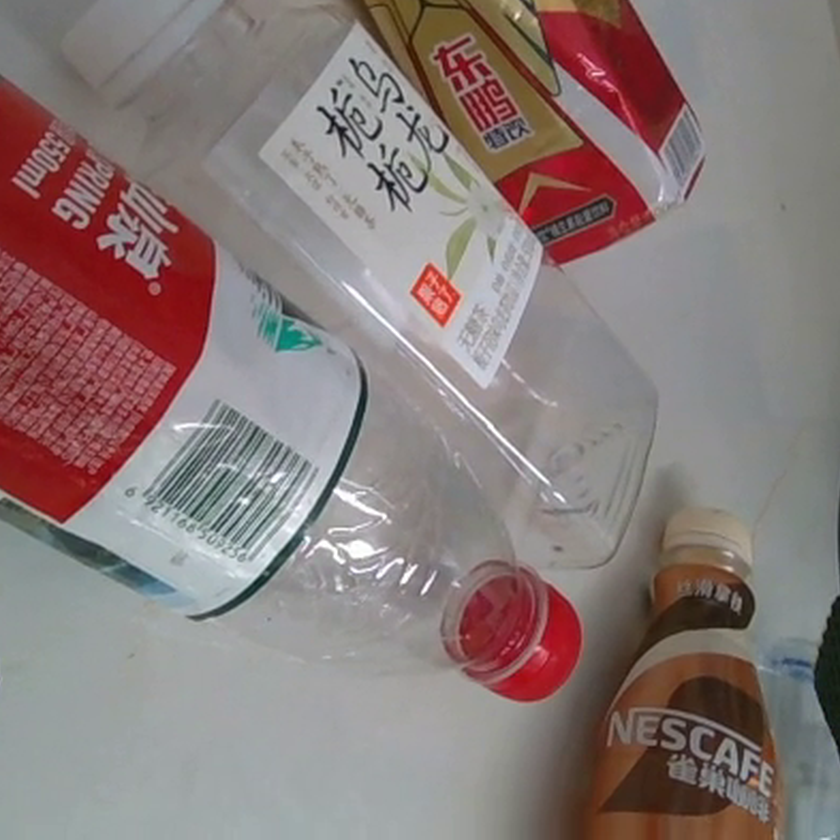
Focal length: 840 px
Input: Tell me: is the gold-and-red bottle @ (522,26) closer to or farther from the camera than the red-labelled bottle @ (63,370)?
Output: Farther
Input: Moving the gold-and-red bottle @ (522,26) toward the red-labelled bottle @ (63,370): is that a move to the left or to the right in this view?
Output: Left
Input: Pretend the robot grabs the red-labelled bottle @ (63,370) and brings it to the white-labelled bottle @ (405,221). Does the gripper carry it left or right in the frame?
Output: Right
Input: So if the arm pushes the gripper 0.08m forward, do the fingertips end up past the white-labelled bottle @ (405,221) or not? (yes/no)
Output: No
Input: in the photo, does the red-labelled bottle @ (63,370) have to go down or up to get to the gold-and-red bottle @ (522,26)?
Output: Up
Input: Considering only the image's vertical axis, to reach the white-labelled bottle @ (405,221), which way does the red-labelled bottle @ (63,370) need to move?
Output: Up
